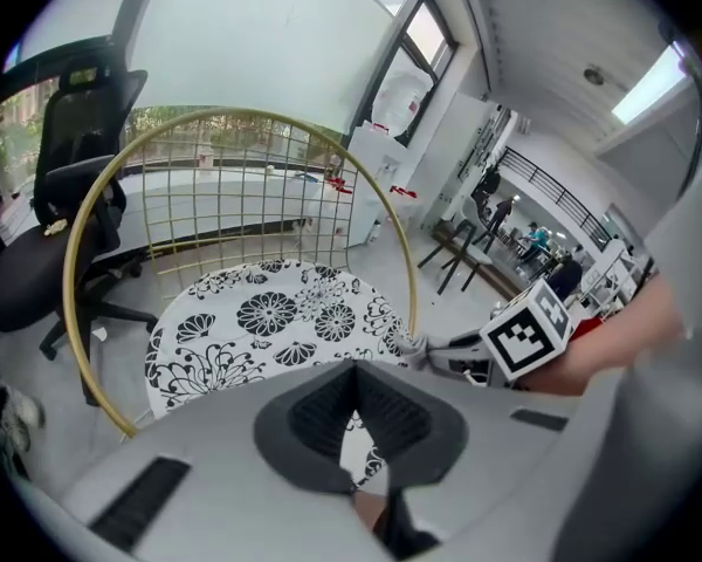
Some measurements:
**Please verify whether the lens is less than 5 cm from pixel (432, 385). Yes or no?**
no

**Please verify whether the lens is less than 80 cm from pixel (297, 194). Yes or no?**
no

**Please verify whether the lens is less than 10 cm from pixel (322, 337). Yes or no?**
no

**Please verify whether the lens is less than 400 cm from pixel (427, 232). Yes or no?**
yes

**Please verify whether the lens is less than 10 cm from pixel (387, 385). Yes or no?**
yes

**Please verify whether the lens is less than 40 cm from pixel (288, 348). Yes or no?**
yes

